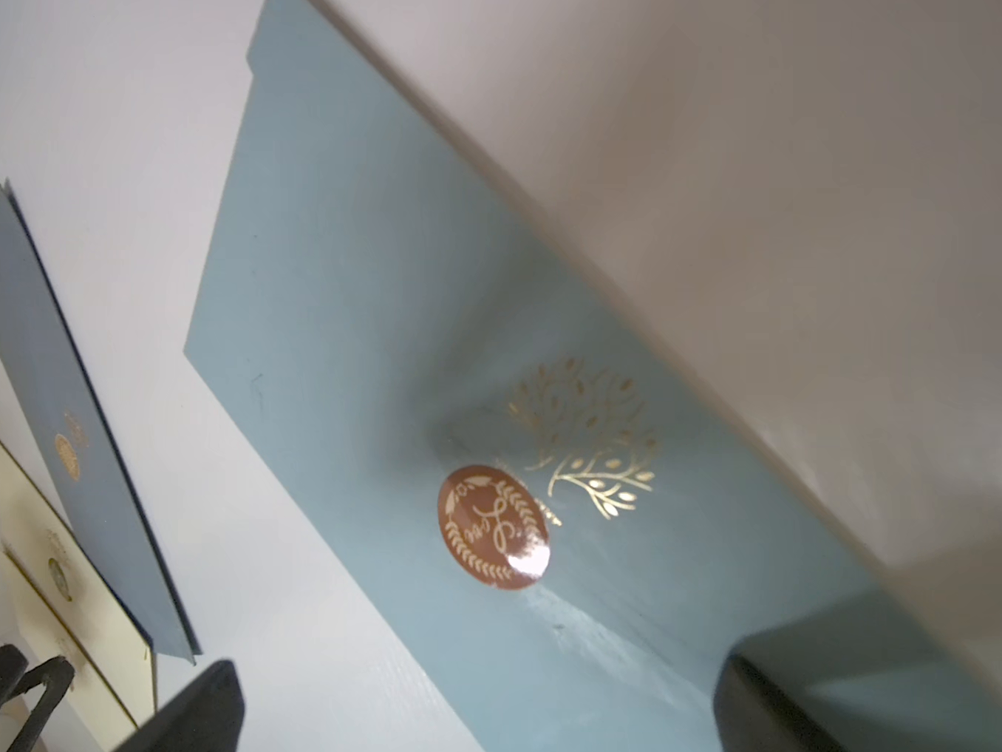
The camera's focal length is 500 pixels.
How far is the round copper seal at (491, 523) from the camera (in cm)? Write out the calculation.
Physical size ≈ 3.1 cm
Edges: (464, 467), (523, 587)
Size in pixels = √((523 - 464)² + (587 - 467)²) = 134 px
Distance = focal length · physical size / size in pixels = 500 · 3.1 / 134 = 11.6 cm
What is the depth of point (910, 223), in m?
0.069
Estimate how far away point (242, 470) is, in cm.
17.1
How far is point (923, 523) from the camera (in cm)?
7.7
